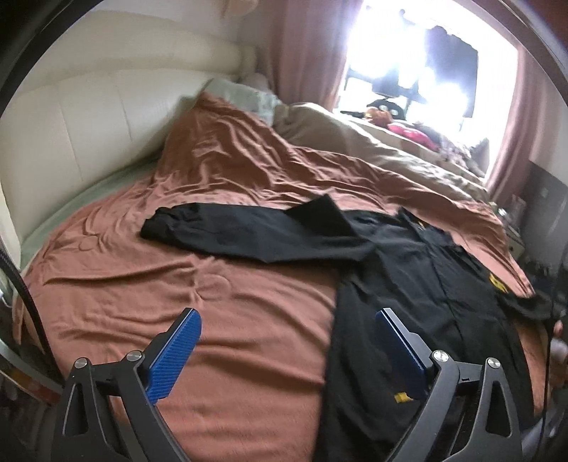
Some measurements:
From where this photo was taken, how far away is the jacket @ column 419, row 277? 16.1 inches
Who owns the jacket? I can't tell from the photo who owns it.
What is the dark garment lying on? A bed
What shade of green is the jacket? Black
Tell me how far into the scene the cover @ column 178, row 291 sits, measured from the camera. 11.9 inches
